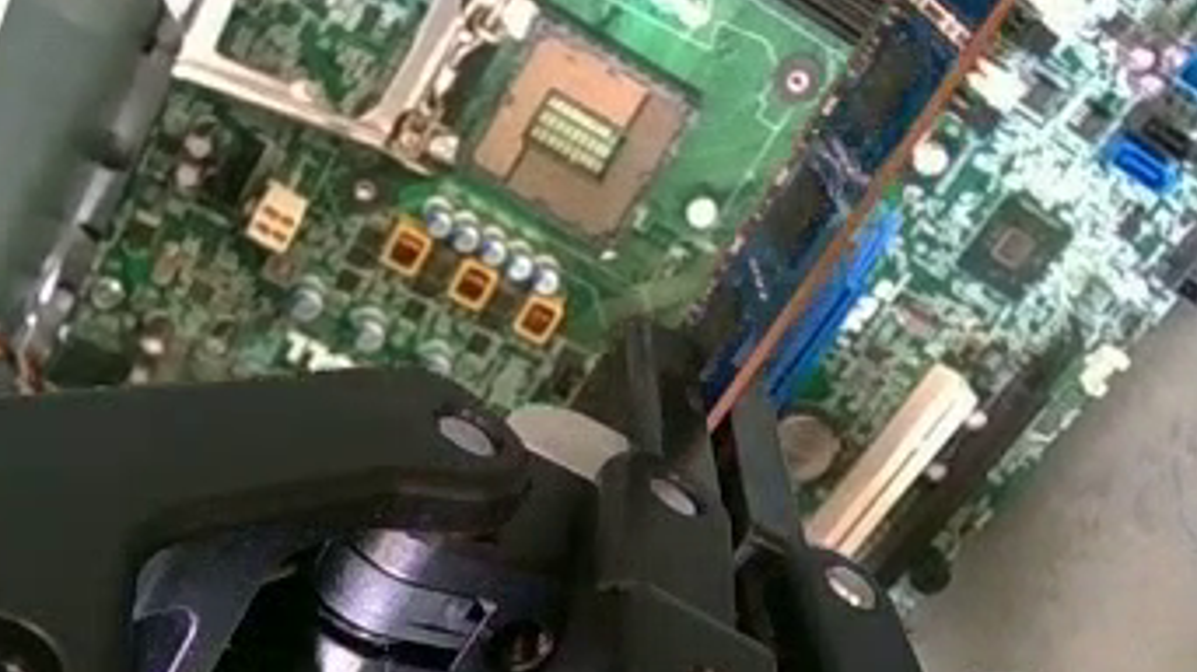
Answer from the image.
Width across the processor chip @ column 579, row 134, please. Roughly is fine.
My estimate is 4 centimeters.
